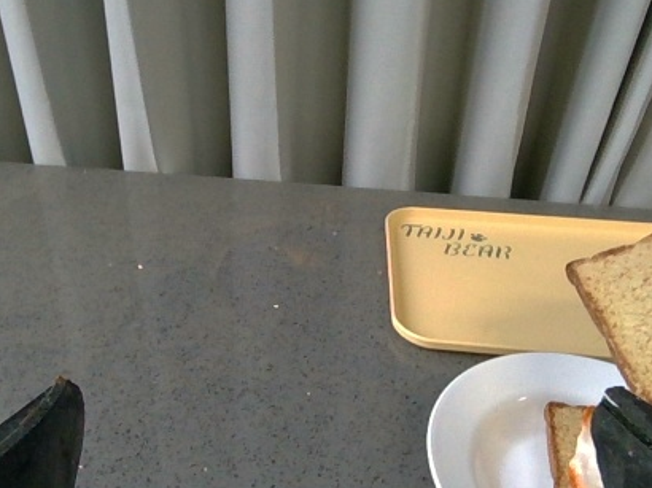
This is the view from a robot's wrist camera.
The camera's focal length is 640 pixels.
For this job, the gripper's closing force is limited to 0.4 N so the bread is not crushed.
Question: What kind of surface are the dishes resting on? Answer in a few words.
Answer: A dark grey speckled tabletop

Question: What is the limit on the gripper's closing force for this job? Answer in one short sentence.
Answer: The closing force is limited to 0.4 N.

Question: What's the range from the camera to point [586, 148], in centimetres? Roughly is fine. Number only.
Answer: 70

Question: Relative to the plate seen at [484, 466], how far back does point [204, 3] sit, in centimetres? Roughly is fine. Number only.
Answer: 28

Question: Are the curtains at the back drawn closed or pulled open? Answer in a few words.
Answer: Drawn closed, hanging in folds

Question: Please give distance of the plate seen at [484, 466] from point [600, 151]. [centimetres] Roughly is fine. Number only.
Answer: 45

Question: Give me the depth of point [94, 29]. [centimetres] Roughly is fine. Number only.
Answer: 67

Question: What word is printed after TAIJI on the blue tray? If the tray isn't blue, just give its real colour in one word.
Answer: Yellow

